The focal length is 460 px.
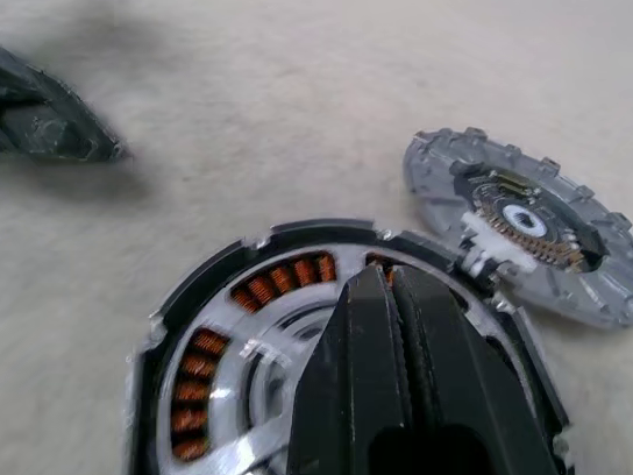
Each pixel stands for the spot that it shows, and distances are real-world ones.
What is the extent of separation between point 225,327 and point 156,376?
0.058 feet

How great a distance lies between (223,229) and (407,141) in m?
0.088

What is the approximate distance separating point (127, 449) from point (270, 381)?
3.1cm

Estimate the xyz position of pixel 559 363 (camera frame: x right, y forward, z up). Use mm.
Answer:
(71, 132, -37)

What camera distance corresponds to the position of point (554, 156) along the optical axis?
194 millimetres

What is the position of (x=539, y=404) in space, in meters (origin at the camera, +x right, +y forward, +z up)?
(0.050, 0.101, -0.037)

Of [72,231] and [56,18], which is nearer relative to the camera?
[72,231]

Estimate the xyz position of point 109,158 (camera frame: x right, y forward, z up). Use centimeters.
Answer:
(-7.2, 16.3, 2.8)

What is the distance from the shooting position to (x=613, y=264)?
14.1 centimetres

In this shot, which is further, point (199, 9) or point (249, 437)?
point (199, 9)

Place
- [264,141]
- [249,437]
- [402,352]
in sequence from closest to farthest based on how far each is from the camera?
[402,352]
[249,437]
[264,141]

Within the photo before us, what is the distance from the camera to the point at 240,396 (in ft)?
0.311

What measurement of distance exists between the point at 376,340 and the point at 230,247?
0.198ft

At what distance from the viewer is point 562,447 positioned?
9.5 centimetres

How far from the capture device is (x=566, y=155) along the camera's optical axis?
19.5cm

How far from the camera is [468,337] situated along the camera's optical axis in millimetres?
69

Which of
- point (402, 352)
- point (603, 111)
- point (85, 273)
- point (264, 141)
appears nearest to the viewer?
point (402, 352)

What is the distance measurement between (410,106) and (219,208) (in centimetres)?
10.3

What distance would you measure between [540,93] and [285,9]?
0.469 feet

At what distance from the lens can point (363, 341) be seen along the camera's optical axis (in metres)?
0.069

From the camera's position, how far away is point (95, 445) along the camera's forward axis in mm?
108

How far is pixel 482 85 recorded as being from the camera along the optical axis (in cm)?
22.5
